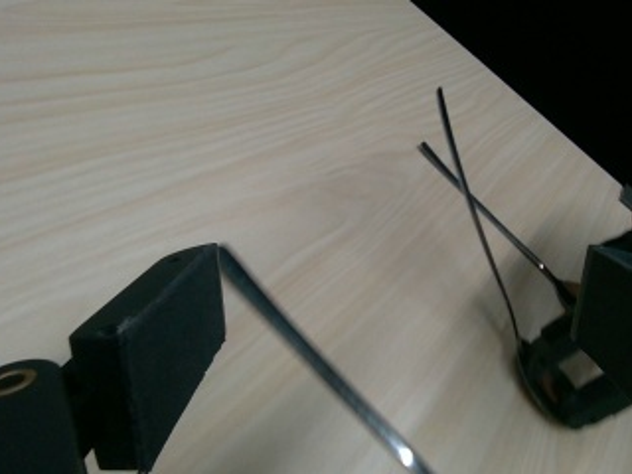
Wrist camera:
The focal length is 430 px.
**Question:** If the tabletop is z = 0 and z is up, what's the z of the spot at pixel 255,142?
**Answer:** Its height is 0 millimetres.

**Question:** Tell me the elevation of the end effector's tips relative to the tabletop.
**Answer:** I'd estimate 82 millimetres.

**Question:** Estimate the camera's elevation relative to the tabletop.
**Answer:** It's 160 millimetres up.

